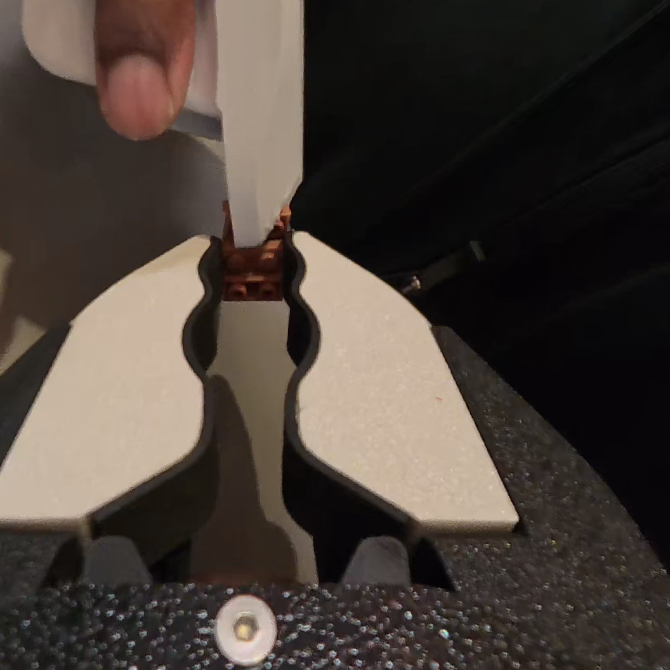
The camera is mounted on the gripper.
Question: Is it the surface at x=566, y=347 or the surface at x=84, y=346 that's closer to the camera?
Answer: The surface at x=84, y=346.

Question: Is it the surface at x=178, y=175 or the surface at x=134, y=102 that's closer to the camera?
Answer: The surface at x=134, y=102.

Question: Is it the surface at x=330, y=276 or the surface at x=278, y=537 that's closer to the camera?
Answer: The surface at x=330, y=276.

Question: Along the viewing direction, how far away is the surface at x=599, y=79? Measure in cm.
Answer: 18 cm.

